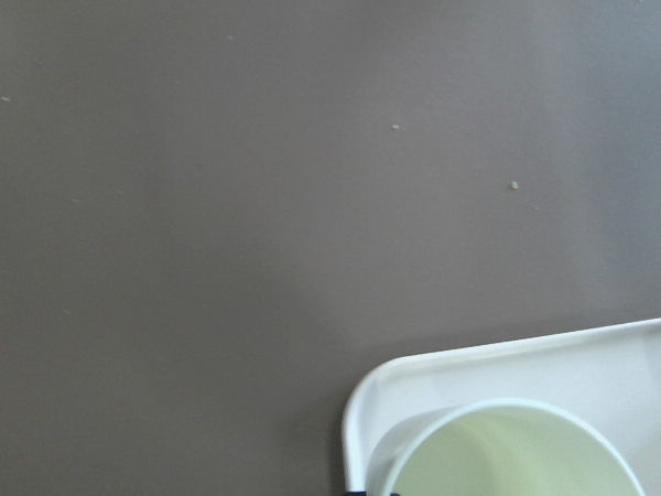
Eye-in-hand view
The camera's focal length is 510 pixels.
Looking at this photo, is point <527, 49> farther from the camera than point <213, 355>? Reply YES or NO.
YES
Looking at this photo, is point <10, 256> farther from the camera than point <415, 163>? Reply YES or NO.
NO
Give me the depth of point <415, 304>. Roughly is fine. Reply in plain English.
The depth is 28cm.
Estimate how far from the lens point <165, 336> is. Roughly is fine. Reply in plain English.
Roughly 26cm.
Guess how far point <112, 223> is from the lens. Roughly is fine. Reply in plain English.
It's 26cm away.
